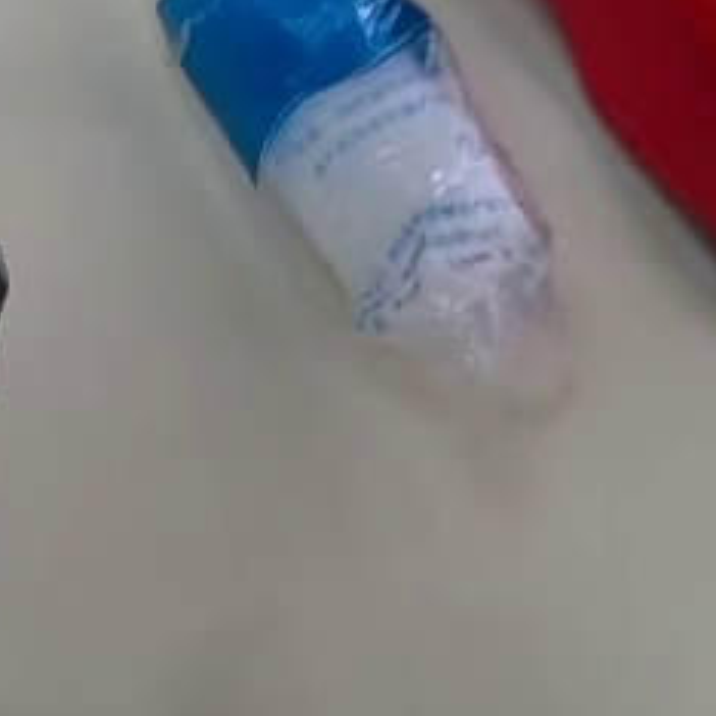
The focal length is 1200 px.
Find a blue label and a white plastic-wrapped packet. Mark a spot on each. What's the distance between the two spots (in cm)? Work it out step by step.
Blue label: at (295, 13), depth ≈ 18.4 cm
White plastic-wrapped packet: at (322, 74), depth ≈ 18.1 cm
Gap across the image ≈ 1.1 cm
Depth gap = 18.4 - 18.1 = 0.3 cm
Total distance = √(gap across the image² + depth gap²) = √(1.1² + 0.3²) = 1.1 cm
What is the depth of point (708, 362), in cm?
19.2
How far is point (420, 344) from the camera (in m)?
0.18
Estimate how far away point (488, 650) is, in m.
0.16
